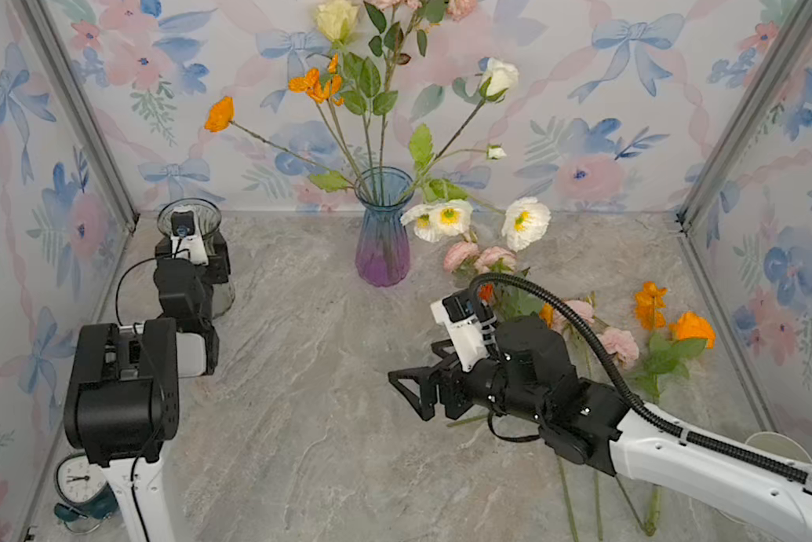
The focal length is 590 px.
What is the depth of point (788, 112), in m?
0.99
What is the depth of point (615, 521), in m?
0.85
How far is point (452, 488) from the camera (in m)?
0.88
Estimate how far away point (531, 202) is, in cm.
63.9
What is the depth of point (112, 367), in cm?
61.3
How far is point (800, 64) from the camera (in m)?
0.96
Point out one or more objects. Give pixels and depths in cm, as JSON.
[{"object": "pink rose stem", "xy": [400, 11], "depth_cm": 91.4}, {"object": "small white flower spray", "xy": [447, 209], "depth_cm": 68.6}, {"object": "white rose bud stem", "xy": [498, 78], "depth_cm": 83.1}, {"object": "yellow rose stem", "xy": [337, 21], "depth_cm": 89.2}, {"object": "blue purple glass vase", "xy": [384, 252], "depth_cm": 108.8}, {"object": "orange poppy green leaves stem", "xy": [683, 336], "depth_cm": 100.5}]
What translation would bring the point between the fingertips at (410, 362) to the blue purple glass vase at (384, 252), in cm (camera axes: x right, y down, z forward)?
-3.1, -16.0, 30.2
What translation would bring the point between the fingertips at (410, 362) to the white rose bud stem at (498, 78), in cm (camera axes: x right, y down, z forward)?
12.7, -39.6, 4.5
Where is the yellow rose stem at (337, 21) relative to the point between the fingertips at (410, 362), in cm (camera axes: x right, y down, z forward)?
-10.5, -50.3, 10.6
